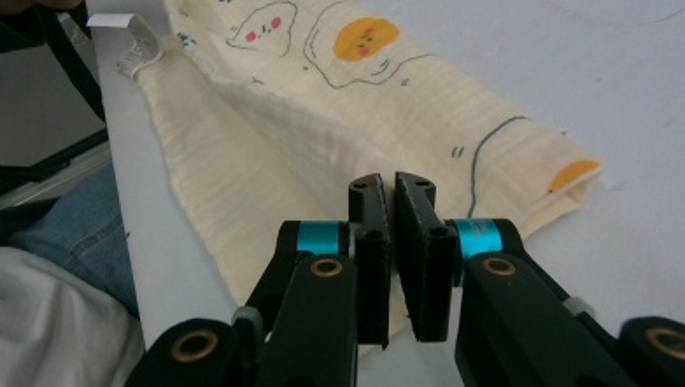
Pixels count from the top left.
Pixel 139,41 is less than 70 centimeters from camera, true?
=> yes
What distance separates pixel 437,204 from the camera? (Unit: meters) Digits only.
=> 0.151
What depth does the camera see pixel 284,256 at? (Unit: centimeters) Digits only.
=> 8.1
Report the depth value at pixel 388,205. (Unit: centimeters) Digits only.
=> 11.6
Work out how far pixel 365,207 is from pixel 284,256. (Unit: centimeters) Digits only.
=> 2.3
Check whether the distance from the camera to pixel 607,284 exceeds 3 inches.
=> yes
